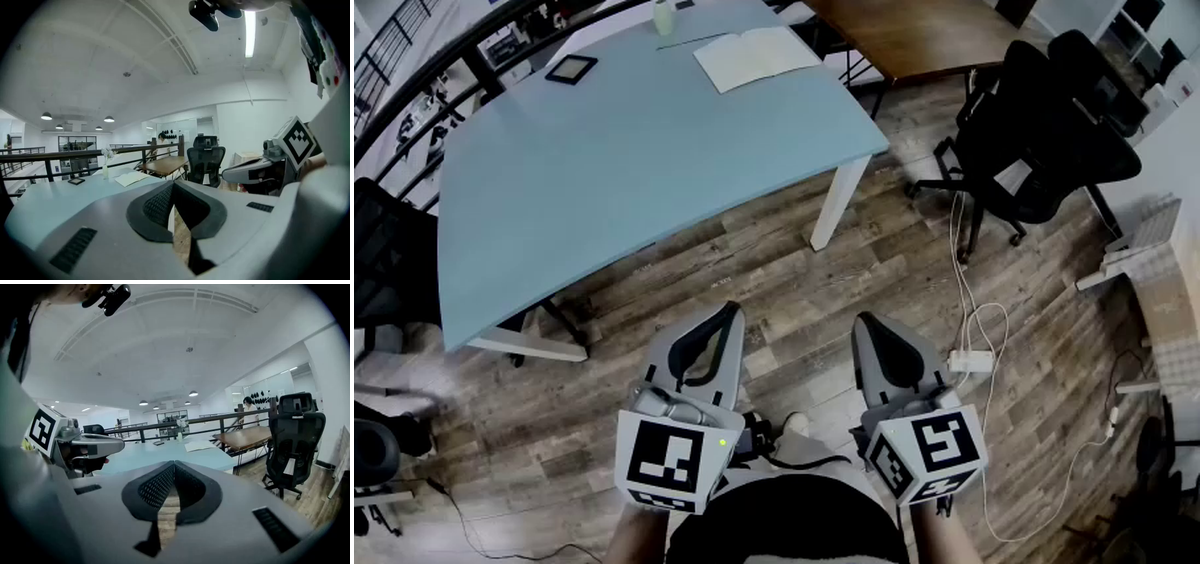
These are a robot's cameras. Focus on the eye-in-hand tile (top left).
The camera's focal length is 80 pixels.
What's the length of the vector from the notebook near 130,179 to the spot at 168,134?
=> approximately 14.8 feet
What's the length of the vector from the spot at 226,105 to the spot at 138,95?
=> approximately 12.4 feet
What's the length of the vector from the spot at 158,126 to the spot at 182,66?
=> approximately 12.3 feet
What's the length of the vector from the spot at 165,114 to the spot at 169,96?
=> approximately 2.3 feet
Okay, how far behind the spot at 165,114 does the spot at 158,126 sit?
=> approximately 7.6 feet
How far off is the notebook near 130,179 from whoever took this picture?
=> approximately 2.2 feet
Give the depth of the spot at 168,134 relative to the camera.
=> approximately 16.8 feet
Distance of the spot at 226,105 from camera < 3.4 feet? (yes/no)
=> no
